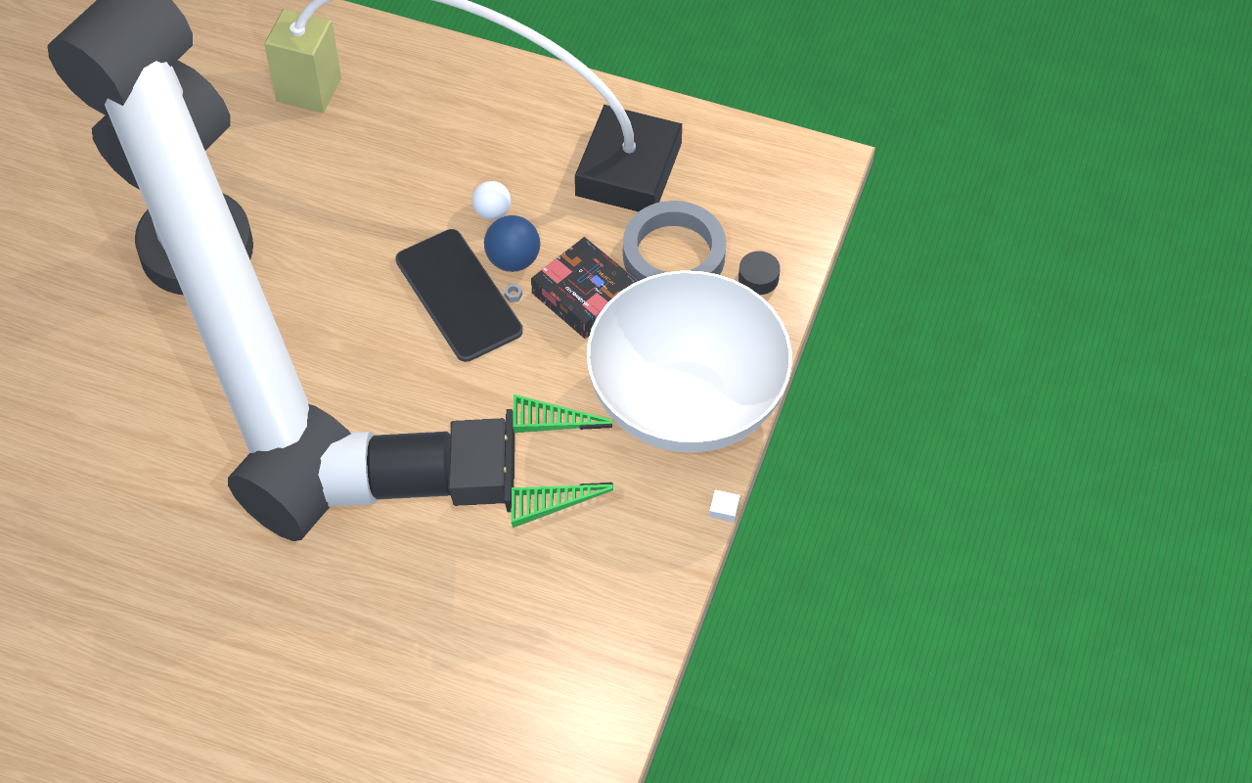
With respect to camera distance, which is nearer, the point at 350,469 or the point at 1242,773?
the point at 350,469

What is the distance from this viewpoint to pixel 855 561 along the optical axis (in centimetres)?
289.3

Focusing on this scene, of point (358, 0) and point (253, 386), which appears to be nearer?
point (253, 386)

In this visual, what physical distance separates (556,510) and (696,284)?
11.46 inches

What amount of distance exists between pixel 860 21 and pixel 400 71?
1.430 meters

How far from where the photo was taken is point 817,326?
310.8cm

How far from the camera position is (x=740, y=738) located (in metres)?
2.747

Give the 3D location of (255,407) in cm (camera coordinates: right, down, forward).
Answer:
(-33.4, 1.5, 182.8)

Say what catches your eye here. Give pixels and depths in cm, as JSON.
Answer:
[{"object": "ball", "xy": [491, 200], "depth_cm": 205.9}, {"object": "nut", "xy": [513, 289], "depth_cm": 204.0}]

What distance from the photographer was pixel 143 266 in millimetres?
2035

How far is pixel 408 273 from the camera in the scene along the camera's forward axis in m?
2.044

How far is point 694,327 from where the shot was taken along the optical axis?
1997 millimetres

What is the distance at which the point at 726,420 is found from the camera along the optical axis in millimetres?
1957

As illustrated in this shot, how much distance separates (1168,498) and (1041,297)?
38.5 cm

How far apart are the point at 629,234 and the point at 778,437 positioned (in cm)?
100.0

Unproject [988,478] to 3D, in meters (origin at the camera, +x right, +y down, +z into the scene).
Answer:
(0.530, 0.127, 2.968)

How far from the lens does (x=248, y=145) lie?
214.1 cm

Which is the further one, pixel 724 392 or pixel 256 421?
pixel 724 392
